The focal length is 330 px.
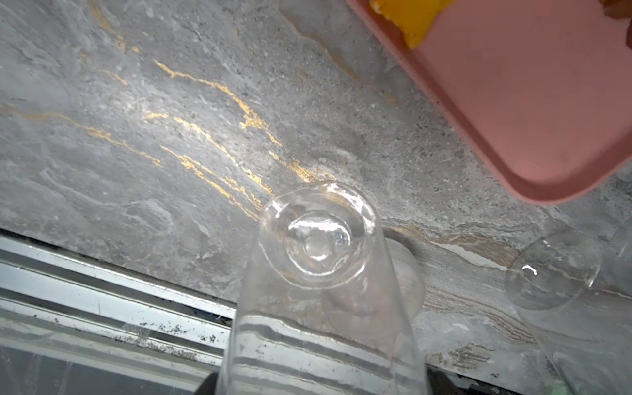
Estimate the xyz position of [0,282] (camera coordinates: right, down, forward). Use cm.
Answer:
(-19.4, 4.9, 20.6)

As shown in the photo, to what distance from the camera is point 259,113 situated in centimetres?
16.5

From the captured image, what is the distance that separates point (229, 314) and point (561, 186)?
21.6 centimetres

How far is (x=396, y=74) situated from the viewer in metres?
0.157

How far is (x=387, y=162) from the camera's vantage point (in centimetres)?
17.6

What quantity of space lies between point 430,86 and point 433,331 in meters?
0.165

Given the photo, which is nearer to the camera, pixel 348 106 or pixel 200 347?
pixel 348 106

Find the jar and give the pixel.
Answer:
[319, 325]

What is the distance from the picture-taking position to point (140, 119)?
0.166m

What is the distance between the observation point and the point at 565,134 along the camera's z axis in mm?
167

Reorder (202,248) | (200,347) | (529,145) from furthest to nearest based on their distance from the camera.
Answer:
(200,347), (202,248), (529,145)

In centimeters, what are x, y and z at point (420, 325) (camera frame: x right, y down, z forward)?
(7.6, 8.6, 22.9)

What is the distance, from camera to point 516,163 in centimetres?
17.4

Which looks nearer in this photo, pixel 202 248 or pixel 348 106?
pixel 348 106

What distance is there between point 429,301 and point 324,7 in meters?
0.179

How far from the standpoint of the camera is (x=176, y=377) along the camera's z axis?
0.243 metres

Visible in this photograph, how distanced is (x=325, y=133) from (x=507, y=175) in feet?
0.329

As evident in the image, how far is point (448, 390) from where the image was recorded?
0.083m
